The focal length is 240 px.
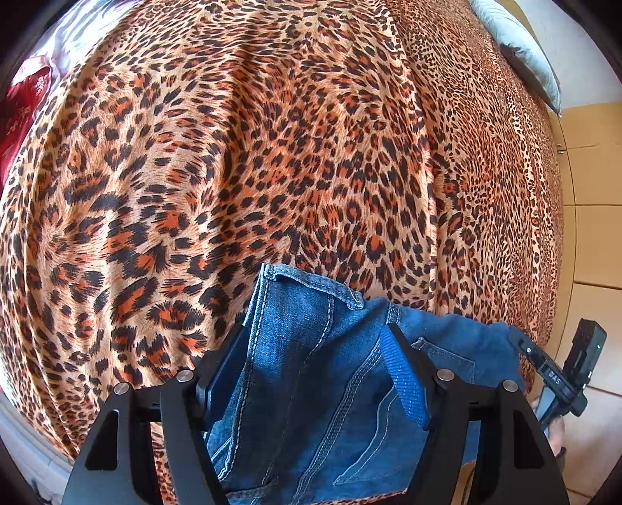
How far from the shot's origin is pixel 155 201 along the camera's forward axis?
0.414ft

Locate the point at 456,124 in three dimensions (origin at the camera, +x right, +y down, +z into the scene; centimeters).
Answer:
(19.0, -18.3, 23.4)

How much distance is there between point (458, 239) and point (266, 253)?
21.4cm

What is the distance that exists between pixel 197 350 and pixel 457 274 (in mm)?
266

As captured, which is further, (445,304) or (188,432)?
(445,304)

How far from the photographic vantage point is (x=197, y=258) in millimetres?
138

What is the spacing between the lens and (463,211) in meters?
0.24

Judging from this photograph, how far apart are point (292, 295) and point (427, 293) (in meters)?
0.15

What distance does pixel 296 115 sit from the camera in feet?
0.52

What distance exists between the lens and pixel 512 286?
0.977ft

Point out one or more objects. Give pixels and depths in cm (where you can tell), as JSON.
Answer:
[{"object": "leopard-print bedspread", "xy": [233, 155], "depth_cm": 14.2}, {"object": "grey pillow", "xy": [518, 42]}]

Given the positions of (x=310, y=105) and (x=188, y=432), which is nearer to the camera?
(x=188, y=432)

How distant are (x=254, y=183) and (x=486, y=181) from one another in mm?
312

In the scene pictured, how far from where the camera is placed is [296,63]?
15.2cm

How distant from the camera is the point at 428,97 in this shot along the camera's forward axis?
21.2cm

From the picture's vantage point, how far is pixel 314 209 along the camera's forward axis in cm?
16.7

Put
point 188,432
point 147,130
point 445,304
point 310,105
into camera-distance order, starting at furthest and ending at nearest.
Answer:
point 445,304, point 310,105, point 147,130, point 188,432

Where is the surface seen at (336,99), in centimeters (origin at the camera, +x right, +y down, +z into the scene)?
(2.0, -14.0, 16.9)
